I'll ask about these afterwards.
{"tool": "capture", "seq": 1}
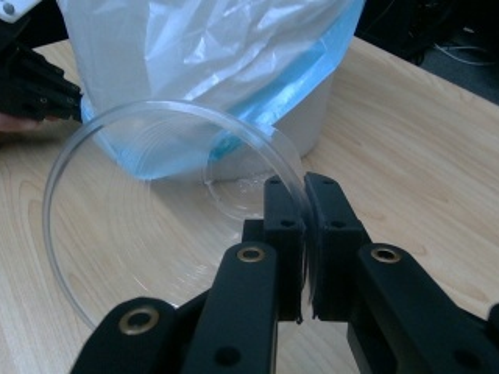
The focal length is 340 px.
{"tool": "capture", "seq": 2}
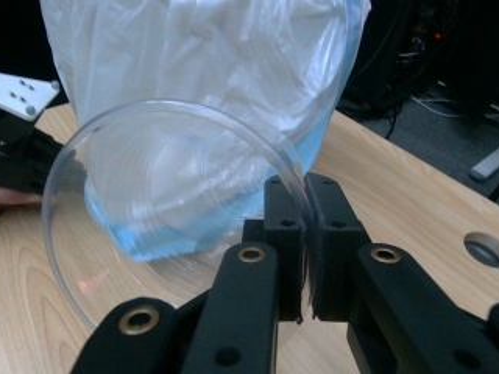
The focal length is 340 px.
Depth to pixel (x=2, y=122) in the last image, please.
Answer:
Approximately 288 mm
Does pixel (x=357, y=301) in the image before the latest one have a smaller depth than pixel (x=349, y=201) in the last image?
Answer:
Yes
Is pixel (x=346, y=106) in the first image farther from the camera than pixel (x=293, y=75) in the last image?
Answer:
Yes
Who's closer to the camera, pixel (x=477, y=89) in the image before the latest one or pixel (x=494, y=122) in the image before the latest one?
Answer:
Pixel (x=494, y=122) in the image before the latest one
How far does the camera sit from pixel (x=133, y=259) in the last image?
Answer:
Approximately 176 mm
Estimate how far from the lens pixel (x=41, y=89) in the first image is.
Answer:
Approximately 294 mm
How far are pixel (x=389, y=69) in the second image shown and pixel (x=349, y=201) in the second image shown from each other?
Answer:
Approximately 1398 mm
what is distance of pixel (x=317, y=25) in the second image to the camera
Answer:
Approximately 202 mm
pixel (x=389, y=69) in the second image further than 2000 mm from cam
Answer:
No
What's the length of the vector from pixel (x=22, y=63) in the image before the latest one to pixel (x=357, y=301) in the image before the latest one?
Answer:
Approximately 330 mm
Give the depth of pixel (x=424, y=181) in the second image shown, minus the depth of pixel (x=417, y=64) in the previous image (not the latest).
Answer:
-1178 mm
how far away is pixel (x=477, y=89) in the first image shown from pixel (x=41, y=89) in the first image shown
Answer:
Approximately 1742 mm
